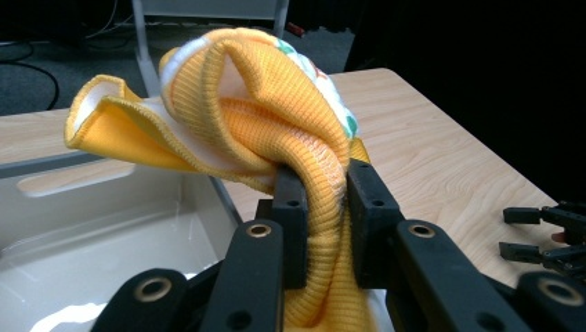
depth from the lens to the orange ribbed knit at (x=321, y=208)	91 millimeters.
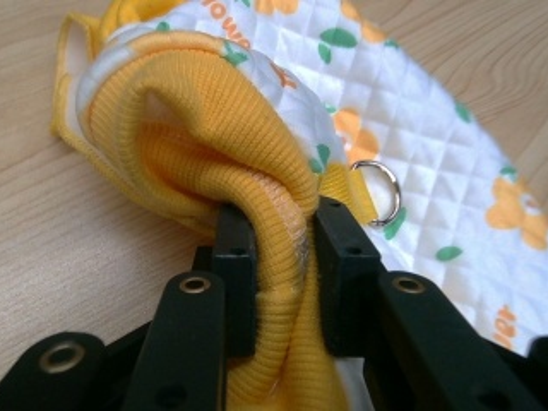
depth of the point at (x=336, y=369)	82 millimeters.
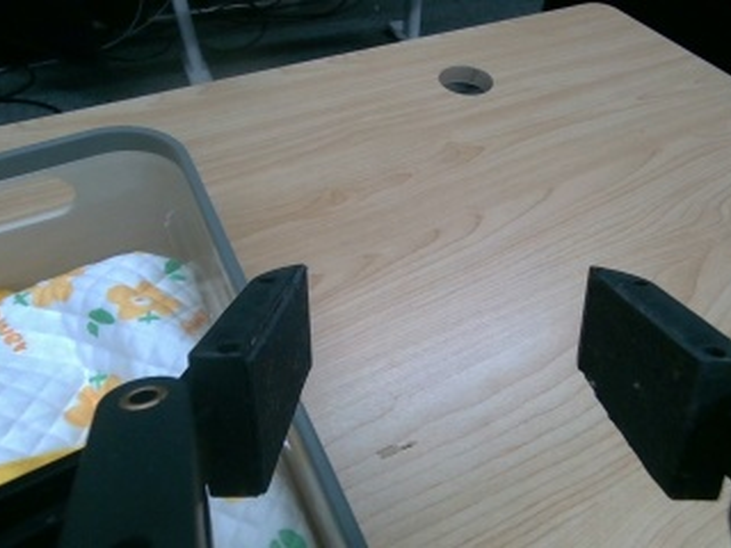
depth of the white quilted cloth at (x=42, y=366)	219 millimeters.
